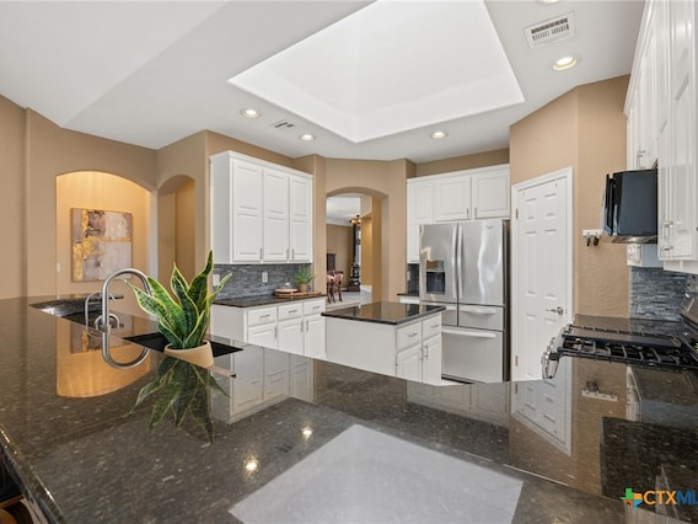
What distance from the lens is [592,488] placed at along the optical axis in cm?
55

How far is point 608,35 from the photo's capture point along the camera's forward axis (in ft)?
7.59

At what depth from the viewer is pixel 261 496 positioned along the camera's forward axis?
44 cm

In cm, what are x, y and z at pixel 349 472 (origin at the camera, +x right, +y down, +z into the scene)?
(0, 29, 50)

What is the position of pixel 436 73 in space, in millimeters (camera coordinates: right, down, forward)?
(804, -1742, 3415)

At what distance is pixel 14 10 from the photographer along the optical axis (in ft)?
7.24

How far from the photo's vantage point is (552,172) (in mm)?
3175

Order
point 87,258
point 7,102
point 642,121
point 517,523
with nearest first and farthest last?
point 517,523 → point 642,121 → point 7,102 → point 87,258

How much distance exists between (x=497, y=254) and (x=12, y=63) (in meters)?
4.58

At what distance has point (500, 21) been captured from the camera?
2.17 m

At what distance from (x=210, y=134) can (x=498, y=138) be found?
318 centimetres

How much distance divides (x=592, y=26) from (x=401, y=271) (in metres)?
3.25

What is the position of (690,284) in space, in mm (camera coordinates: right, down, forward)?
(2077, 139, 2330)

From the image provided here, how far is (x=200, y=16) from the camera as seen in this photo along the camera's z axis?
81.7 inches

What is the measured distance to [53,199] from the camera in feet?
12.1

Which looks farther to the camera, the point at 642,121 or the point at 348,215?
the point at 348,215

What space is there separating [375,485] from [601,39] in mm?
2942

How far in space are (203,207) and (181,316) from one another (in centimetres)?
294

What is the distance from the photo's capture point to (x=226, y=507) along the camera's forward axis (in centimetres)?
41

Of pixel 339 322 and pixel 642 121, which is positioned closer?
pixel 642 121

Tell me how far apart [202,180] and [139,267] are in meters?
2.33

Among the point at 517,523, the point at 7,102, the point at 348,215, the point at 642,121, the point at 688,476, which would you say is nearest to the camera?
the point at 517,523

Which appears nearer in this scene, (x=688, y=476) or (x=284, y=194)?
(x=688, y=476)
